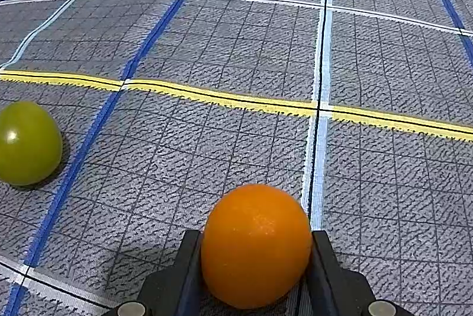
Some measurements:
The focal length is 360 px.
(1) Is the smooth orange fruit near (x=255, y=245) too broad to fit between fingers with a 50 mm opening?
[a] Yes [b] No
Solution: b
(2) Across the image, toward the grey plaid cloth near (x=375, y=42), which way does the green fruit near (x=23, y=143) need to go? Left or right?
[a] left [b] right
Solution: b
(3) Someone wants to drag the smooth orange fruit near (x=255, y=245) to the grey plaid cloth near (x=375, y=42). Do they drag it right or left in the picture?
[a] left [b] right
Solution: b
(4) To place the green fruit near (x=23, y=143) at the grey plaid cloth near (x=375, y=42), would a person move it down or up in the picture?
[a] down [b] up
Solution: b
(5) Look at the grey plaid cloth near (x=375, y=42). Is the green fruit near (x=23, y=143) farther from the camera than that, or closer?
[a] farther [b] closer
Solution: b
(6) Look at the grey plaid cloth near (x=375, y=42). Is the smooth orange fruit near (x=255, y=245) farther from the camera than that, or closer?
[a] farther [b] closer
Solution: b
